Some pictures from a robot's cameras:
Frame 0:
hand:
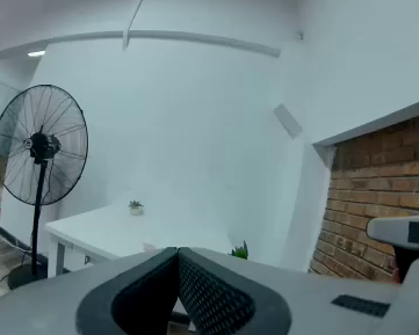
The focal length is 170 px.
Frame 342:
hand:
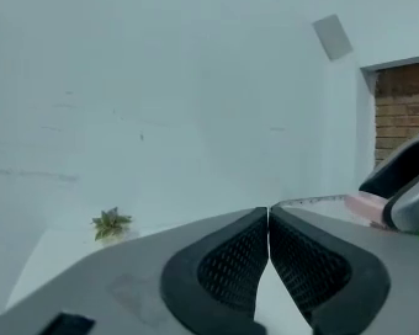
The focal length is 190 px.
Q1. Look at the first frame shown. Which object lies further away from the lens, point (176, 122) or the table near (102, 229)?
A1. Point (176, 122)

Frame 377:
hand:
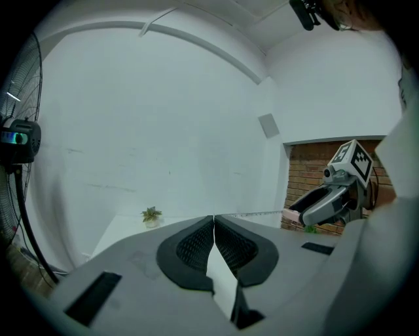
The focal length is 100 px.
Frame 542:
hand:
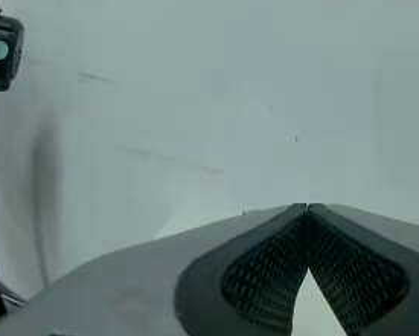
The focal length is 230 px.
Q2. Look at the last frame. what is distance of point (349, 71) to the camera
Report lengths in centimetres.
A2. Roughly 43.7 cm

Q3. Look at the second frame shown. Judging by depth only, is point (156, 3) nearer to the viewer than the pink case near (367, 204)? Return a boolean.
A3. False

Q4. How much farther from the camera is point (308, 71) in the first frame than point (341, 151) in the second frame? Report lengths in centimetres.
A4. 30.0 cm

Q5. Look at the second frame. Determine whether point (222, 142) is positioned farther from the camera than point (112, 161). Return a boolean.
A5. True

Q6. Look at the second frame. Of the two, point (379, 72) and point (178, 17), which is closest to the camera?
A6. Point (178, 17)

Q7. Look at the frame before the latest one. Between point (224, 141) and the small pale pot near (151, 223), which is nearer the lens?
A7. The small pale pot near (151, 223)

